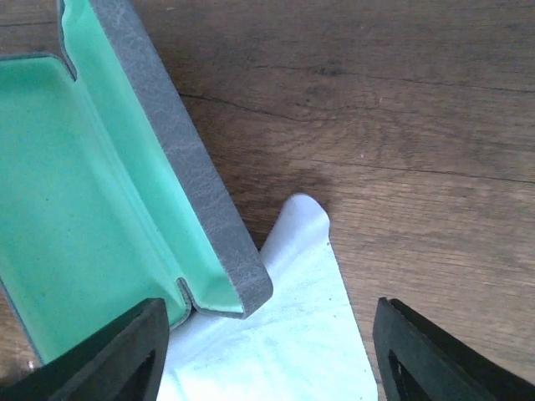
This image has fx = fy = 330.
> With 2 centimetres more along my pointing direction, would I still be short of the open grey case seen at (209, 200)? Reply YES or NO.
YES
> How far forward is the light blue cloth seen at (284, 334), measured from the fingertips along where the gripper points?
58 millimetres
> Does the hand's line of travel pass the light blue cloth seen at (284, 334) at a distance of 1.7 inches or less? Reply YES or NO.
NO
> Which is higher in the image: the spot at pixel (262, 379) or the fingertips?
the fingertips
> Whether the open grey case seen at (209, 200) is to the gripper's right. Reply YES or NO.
NO
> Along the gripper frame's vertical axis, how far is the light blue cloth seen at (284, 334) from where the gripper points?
down: 70 millimetres
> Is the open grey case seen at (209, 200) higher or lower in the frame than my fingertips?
higher
